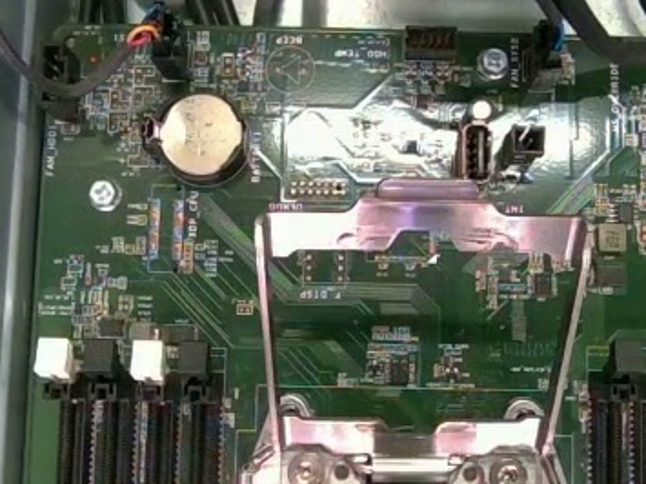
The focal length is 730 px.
how far is pixel (610, 295) from pixel (348, 60) in real life
(a) 0.087 m (b) 0.166 m
Answer:
a
Please report the distance between the lens and pixel (206, 126).
(a) 0.177 m (b) 0.084 m
Answer:
a
How far from the camera would you say pixel (614, 91) is?
(a) 0.180 m (b) 0.782 m (c) 0.375 m
Answer:
a
